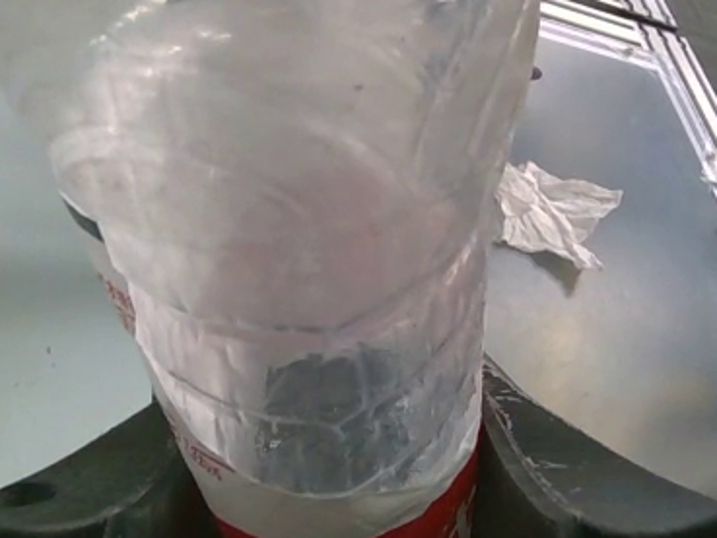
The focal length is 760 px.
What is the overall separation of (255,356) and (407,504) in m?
0.029

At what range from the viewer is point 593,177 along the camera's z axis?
26.81 inches

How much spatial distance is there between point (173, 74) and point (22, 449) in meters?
0.358

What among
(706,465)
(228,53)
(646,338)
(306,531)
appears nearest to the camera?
(228,53)

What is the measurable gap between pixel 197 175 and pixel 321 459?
0.034 m

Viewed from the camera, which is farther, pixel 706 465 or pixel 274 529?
pixel 706 465

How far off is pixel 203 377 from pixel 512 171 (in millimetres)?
558

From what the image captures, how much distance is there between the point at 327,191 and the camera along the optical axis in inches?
2.73

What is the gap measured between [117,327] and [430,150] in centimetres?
38.7

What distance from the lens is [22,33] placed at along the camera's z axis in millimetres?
70

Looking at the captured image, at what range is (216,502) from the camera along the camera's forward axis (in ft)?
0.290

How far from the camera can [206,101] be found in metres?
0.066

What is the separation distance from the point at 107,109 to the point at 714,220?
745mm

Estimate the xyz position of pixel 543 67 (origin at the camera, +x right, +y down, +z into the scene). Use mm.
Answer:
(183, -201, 749)

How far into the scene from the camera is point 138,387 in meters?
0.416

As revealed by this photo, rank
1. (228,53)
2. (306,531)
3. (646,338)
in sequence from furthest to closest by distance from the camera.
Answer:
(646,338)
(306,531)
(228,53)

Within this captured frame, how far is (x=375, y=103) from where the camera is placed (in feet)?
0.226

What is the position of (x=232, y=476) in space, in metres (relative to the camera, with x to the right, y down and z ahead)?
(-0.014, 0.023, 0.084)

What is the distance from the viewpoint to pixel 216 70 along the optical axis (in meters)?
0.066

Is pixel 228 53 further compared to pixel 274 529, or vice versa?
pixel 274 529

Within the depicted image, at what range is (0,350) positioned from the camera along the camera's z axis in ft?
1.301

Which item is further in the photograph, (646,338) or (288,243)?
(646,338)

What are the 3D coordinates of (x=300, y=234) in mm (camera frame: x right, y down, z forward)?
(-5, -3, 71)
